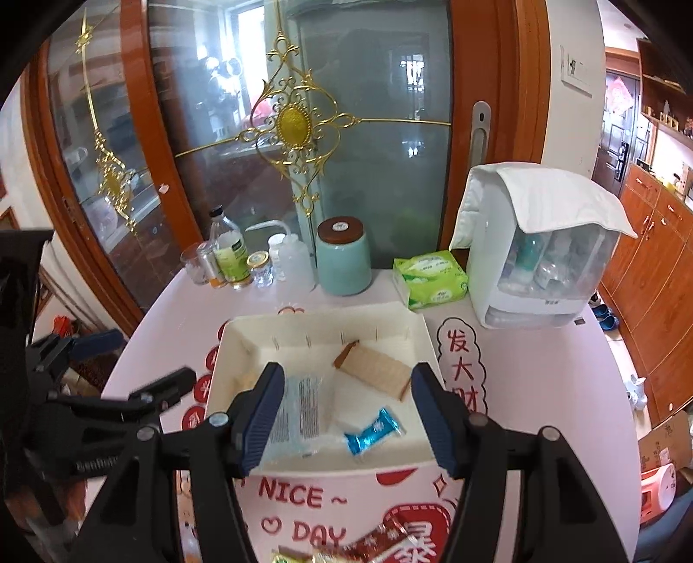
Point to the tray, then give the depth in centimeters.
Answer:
(427,342), 36.0 centimeters

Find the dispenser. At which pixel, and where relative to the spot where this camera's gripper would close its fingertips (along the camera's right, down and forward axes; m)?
(542, 260), offset (0.317, -0.098, 0.215)

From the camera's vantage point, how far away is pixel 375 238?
1.931 feet

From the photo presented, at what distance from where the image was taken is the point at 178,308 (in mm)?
560

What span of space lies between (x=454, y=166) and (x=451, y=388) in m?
0.396

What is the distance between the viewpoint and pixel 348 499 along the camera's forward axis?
0.277 metres

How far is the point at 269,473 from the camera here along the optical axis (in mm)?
238

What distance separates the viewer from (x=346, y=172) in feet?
1.575

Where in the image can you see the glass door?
[347,173]

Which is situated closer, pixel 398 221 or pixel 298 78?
pixel 298 78

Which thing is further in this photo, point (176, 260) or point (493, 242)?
point (176, 260)

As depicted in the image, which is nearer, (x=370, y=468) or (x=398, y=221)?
(x=370, y=468)

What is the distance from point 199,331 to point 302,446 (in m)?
0.352

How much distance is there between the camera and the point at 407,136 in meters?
0.413

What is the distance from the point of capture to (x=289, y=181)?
0.500m

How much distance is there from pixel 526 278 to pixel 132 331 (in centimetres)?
158.9

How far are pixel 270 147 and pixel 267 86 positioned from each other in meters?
0.130

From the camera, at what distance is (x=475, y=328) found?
1.497 feet

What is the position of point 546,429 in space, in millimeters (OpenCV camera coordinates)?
(65, 43, 60)

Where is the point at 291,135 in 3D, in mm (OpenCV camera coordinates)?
(-105, -305, 424)
